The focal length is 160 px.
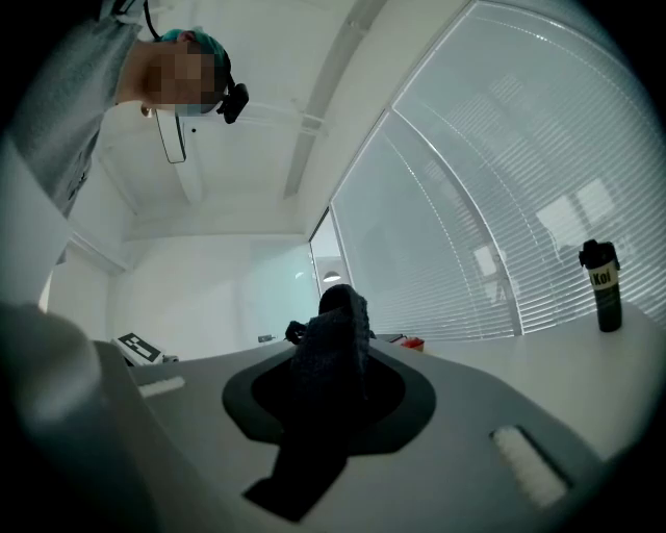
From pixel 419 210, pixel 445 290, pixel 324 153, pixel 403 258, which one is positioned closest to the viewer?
pixel 445 290

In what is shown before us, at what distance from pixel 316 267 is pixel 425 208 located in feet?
6.082

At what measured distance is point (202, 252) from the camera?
180.9 cm

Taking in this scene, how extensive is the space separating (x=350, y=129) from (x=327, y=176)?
1.936 feet

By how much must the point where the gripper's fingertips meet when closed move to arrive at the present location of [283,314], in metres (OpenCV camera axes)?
(-0.658, 0.643, 1.840)

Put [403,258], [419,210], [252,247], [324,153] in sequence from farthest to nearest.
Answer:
1. [252,247]
2. [324,153]
3. [403,258]
4. [419,210]

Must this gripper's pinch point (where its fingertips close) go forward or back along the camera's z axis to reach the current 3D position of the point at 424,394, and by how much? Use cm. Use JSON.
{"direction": "back", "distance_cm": 6.2}

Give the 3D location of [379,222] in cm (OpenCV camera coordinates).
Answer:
(32.4, -28.5, 109.3)

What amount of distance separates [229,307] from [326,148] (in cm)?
231.9

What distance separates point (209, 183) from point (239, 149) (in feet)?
2.556

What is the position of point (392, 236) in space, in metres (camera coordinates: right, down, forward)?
(0.384, -0.164, 0.993)

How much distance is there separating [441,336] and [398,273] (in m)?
0.453

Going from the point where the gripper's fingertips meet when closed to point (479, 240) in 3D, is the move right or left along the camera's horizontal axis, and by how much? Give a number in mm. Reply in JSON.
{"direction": "right", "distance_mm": 625}

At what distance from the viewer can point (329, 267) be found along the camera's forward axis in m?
2.502

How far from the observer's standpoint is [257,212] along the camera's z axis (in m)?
2.390

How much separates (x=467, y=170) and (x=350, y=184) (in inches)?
39.87

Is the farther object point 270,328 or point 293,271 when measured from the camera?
point 293,271

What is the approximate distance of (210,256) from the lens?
1.844 metres

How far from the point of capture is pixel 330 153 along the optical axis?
63.17 inches

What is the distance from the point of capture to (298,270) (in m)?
2.271

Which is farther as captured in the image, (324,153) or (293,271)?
(293,271)

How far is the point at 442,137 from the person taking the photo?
1.925 ft

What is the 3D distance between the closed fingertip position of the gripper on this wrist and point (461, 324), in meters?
0.825

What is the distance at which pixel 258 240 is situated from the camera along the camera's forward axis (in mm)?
2206

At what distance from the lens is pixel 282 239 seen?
2356mm

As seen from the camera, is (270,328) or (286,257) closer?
(270,328)

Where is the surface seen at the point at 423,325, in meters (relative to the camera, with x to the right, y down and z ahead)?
(0.509, 0.366, 0.798)
